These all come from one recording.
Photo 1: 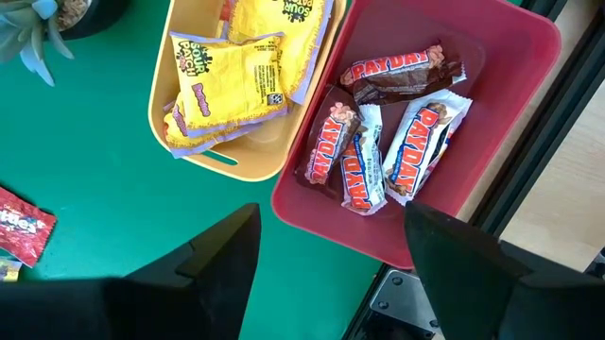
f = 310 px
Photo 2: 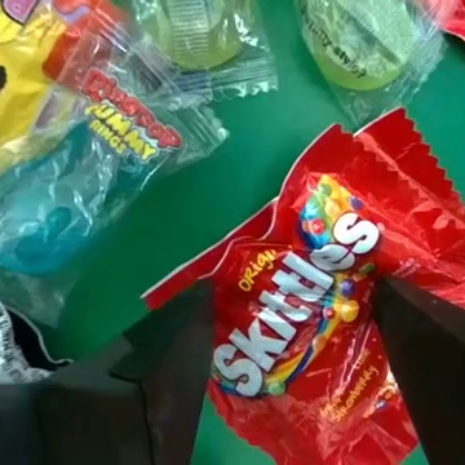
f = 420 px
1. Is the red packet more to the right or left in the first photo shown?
left
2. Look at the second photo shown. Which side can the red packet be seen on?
right
